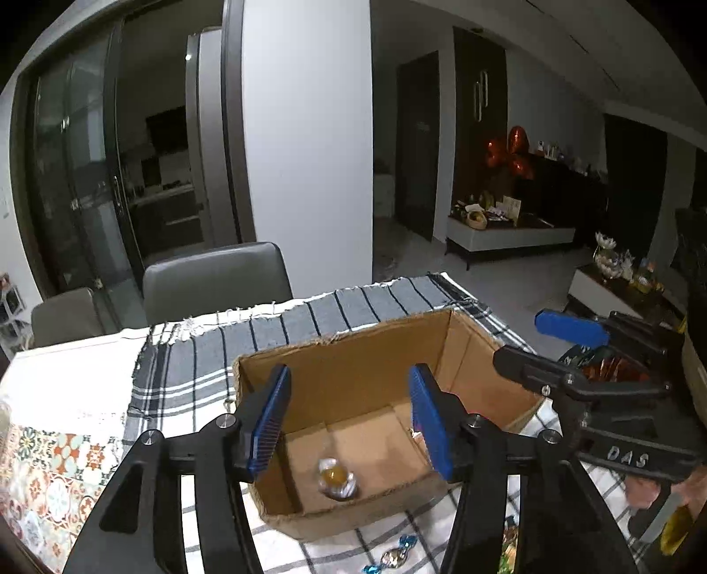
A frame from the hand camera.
How far away does the checked cloth at [191, 379] sit from the point where this was shot? -> The checked cloth at [191, 379] sits about 38.2 centimeters away.
Camera-to-pixel [387, 222] range? -> It's roughly 333.3 centimeters from the lens.
The yellow wrapped sweet at [334, 479] from the checked cloth at [191, 379], distance? -> It comes to 29.2 centimeters.
Which is the closer of the two, the yellow wrapped sweet at [334, 479] or pixel [275, 420]? -> Closer: pixel [275, 420]
Estimate depth: pixel [390, 189]. -> The depth is 326.0 centimeters.
Which is farther away in this picture, pixel [455, 173] or pixel [290, 423]? -> I think pixel [455, 173].
